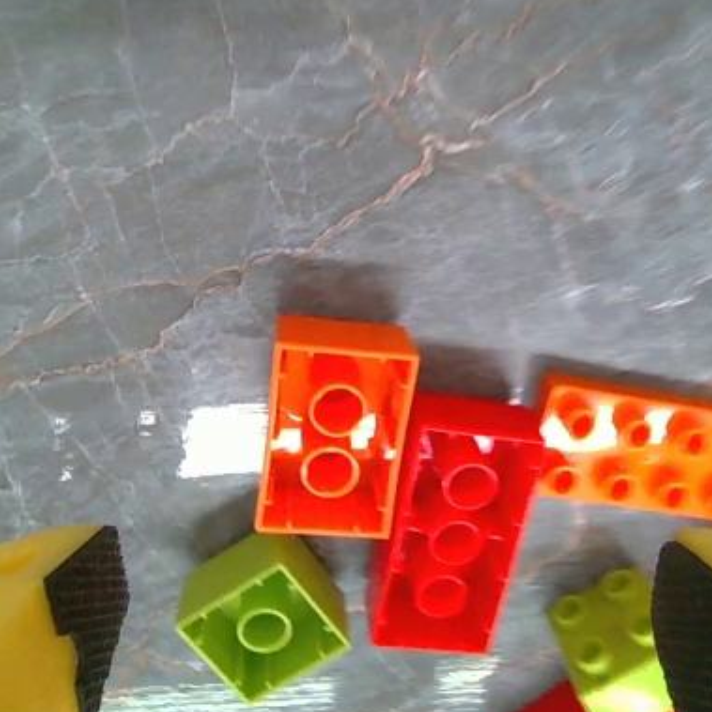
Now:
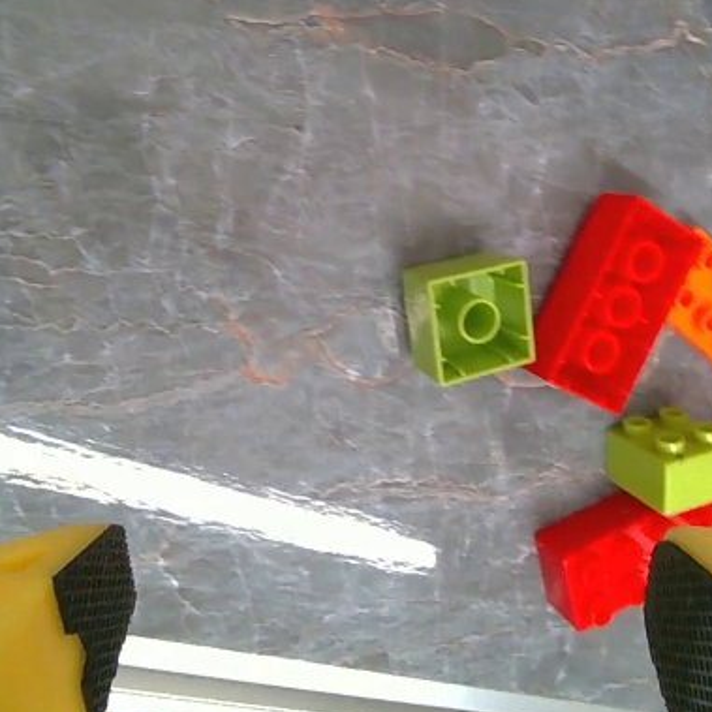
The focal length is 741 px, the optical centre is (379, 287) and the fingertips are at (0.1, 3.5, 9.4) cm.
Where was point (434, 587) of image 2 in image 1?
out of view
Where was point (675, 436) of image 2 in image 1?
[598, 646]
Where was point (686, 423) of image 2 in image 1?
[626, 607]
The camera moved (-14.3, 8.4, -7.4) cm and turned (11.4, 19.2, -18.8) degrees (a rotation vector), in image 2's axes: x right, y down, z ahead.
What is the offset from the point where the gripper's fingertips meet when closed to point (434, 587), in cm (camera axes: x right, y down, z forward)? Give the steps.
Match in image 1: out of view, so can't triangulate
Depth by eye ~ 25.2 cm
Right of the camera = (x - centre x) * depth / focal length = (434 - 379) * 25.2 / 741 = 1.9 cm
Down from the camera = (y - centre y) * depth / focal length = (587 - 287) * 25.2 / 741 = 10.2 cm
Offset = (right, down, depth) - fingertips = (1.9, 10.2, 25.2) - (0.1, 3.5, 9.4) = (1.8, 6.7, 15.8) cm
If I closed now, would that point be between the fingertips? no
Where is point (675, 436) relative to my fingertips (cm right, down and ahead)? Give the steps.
Match in image 1: (598, 646)
Lens distortion: small
Corrected for the turn = (598, 646) rotated by (-11.4, -19.2, 18.8) degrees = (192, 859)
Parallax in x = 192 - 675 = -483 px
Pixels from centre = 192 - 379 = -187 px
Depth = (focal length * move right - pixels from centre * move ahead) / parallax = (741 * (-14.3) - (-187) * (-7.4)) / (-483) = (-10596.3 - 1383.8) / (-483) = -11980.1 / (-483) = 24.8 cm
Right of the camera = (x - centre x) * depth / focal length = (675 - 379) * 24.8 / 741 = 9.9 cm
Down from the camera = (y - centre y) * depth / focal length = (436 - 287) * 24.8 / 741 = 5.0 cm
Offset = (right, down, depth) - fingertips = (9.9, 5.0, 24.8) - (0.1, 3.5, 9.4) = (9.8, 1.5, 15.4) cm
If I closed now, would that point be between the fingertips? no
